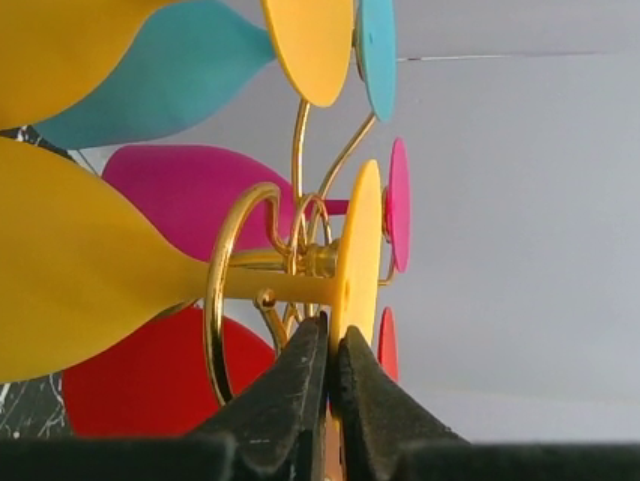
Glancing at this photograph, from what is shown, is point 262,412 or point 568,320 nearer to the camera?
point 262,412

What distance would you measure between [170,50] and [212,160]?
85mm

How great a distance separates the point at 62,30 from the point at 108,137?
0.118 metres

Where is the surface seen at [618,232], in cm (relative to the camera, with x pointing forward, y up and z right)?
(64.6, 0.9, 33.4)

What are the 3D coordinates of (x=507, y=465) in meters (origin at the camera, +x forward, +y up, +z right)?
(0.031, -0.012, 0.010)

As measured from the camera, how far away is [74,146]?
0.993 feet

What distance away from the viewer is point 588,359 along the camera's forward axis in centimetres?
92.6

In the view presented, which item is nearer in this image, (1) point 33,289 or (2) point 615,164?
(1) point 33,289

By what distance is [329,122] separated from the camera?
56.5cm

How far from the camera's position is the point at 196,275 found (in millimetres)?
149

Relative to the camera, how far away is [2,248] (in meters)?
0.144

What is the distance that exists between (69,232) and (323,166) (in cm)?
48.1

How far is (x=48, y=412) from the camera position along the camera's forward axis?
55.6cm

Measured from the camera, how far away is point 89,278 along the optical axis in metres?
0.146

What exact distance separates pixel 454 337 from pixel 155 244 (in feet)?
2.738

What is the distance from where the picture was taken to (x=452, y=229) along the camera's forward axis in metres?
0.689

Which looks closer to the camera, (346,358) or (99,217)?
(346,358)
